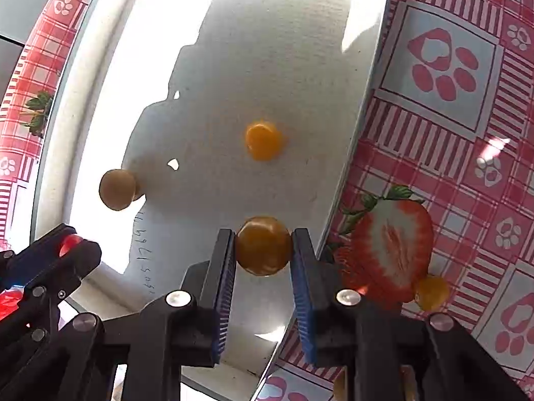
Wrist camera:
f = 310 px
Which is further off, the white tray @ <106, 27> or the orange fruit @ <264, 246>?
The white tray.
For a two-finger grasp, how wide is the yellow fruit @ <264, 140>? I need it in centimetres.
2 centimetres.
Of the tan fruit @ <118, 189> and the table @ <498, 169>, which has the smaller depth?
The table.
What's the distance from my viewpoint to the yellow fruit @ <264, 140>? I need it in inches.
7 inches.
